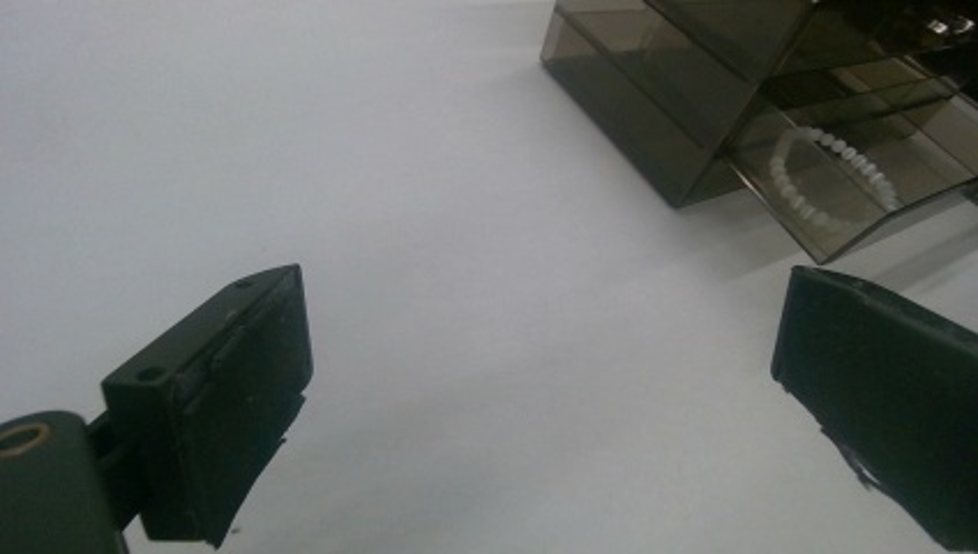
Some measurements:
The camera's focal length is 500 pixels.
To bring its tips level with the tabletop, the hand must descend 7.1 centimetres.
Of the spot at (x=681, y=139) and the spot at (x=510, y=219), the spot at (x=510, y=219) is lower.
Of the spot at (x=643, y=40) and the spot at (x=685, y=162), the spot at (x=685, y=162) is lower.
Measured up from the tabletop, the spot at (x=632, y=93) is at 3.2 centimetres.
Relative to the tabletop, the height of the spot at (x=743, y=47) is 7.9 centimetres.
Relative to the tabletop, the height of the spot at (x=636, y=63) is 4.5 centimetres.
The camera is 15.7 centimetres above the tabletop.
